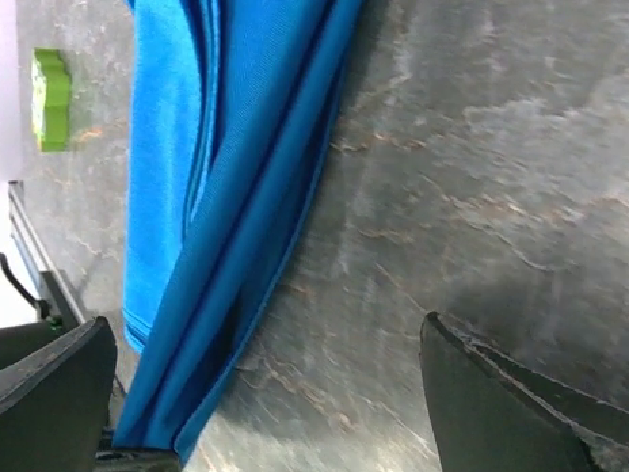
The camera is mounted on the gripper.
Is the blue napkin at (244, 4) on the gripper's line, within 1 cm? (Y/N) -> N.
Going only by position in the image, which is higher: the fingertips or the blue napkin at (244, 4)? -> The blue napkin at (244, 4).
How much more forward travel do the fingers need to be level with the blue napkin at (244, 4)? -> 11.0 cm.
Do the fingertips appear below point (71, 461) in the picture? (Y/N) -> N.
